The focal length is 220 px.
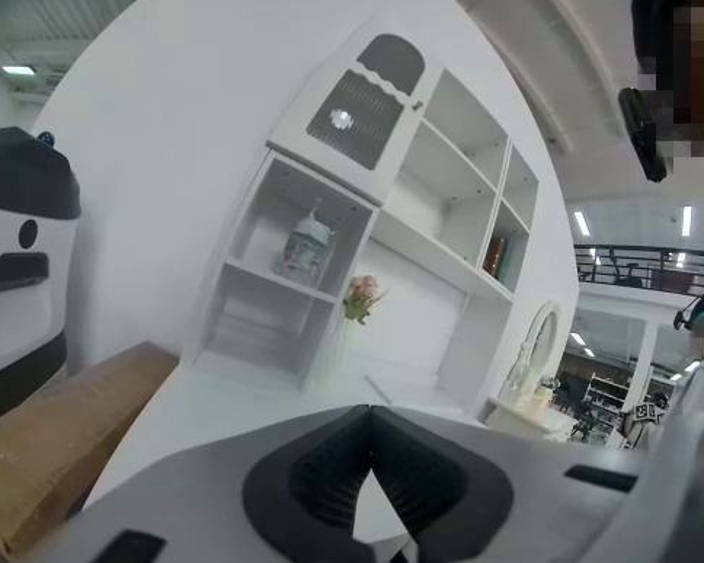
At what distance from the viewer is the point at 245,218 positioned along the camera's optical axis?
0.457 metres

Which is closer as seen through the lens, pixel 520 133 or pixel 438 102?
pixel 438 102

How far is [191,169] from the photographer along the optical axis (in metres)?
0.572

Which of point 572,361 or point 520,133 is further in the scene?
point 572,361

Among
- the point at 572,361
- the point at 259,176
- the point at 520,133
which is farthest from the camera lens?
the point at 572,361

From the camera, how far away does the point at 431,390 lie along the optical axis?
87.9 cm

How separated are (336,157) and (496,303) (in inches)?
33.72

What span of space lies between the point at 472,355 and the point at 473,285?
1.038 ft

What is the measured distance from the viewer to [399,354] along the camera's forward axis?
0.874 m

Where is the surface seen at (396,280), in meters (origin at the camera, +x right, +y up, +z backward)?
(0.174, 0.007, -0.855)

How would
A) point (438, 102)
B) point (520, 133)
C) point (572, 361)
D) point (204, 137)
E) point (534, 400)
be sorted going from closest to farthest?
point (204, 137)
point (438, 102)
point (520, 133)
point (534, 400)
point (572, 361)

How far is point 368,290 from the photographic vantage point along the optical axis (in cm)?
65.4

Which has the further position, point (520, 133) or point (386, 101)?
point (520, 133)

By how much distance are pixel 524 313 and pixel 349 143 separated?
58.73 inches

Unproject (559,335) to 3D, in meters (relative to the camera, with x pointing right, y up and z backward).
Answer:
(1.957, -0.477, -1.532)

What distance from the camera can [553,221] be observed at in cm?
134.3

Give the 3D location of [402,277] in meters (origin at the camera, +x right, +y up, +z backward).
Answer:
(0.200, 0.019, -0.863)

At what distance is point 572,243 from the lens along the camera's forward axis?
1558mm

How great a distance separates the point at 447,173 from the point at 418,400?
0.852m

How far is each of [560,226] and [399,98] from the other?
1879 millimetres

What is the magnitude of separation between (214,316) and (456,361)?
971 millimetres

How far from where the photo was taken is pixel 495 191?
698mm

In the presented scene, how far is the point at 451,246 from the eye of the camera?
819 millimetres
